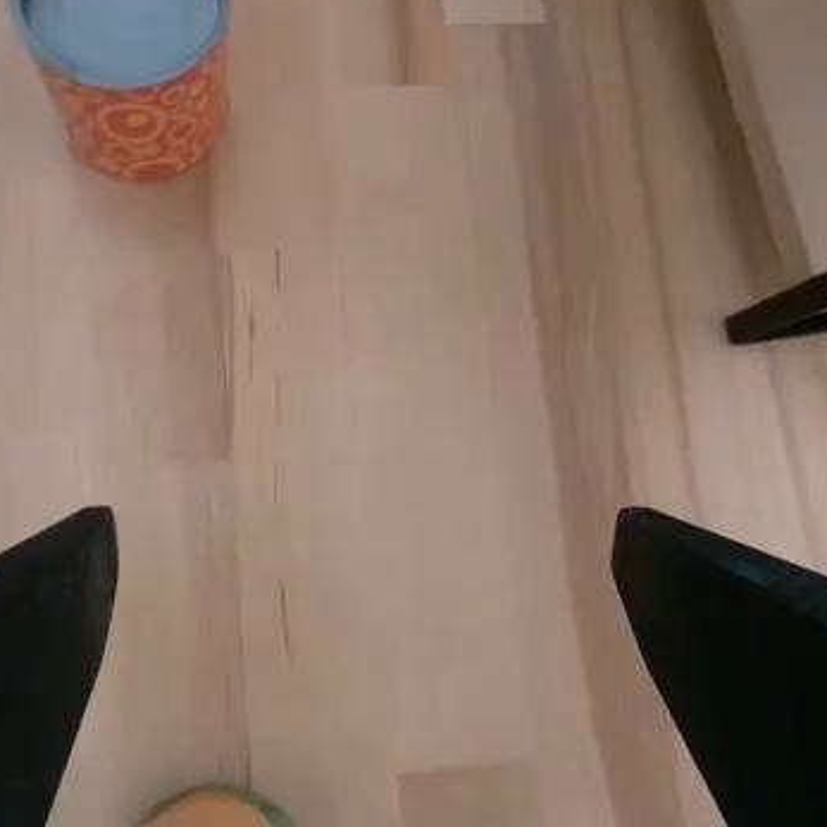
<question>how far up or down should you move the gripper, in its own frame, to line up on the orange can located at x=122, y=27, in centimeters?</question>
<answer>Shift 8.1 cm up.</answer>
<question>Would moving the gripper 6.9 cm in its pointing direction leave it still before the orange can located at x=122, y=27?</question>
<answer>Yes</answer>
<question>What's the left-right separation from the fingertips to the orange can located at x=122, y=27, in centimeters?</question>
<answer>Estimate: 6.6 cm left.</answer>
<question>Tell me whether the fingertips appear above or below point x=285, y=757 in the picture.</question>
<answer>The fingertips appear above point x=285, y=757 in the picture.</answer>
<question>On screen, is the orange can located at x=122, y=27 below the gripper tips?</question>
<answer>No.</answer>
